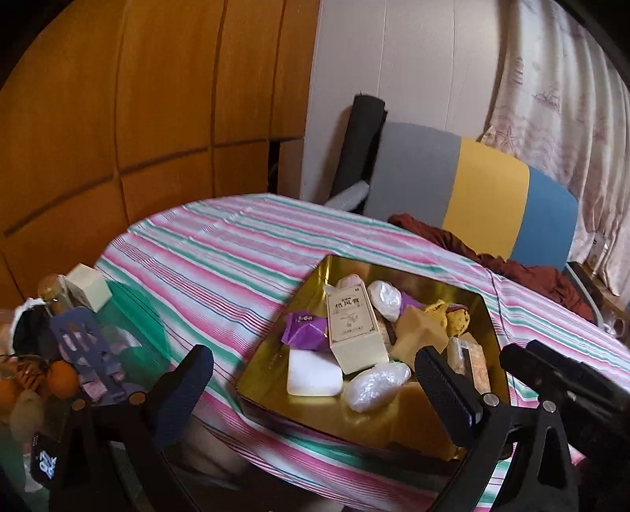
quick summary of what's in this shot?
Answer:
A robot's dark gripper fingers reach toward a table with a striped cloth, where a gold tray holds soaps and small wrapped items, with wood panels and a curtain behind.
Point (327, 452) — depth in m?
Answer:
approximately 0.184 m
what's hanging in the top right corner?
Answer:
a pale patterned curtain
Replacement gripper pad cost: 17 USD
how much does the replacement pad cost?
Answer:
The replacement gripper pad costs 17 USD.
